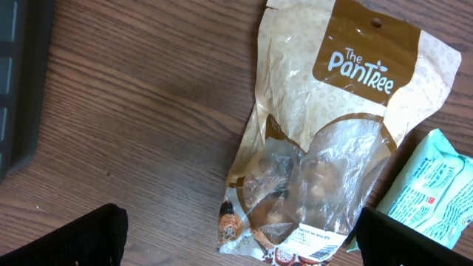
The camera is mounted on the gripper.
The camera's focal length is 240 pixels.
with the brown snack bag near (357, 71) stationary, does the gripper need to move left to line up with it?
no

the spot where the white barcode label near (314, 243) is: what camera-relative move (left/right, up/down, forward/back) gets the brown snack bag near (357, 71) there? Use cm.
left by 1.9 centimetres, down by 12.8 centimetres, forward by 2.8 centimetres

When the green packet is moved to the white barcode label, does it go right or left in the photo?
left

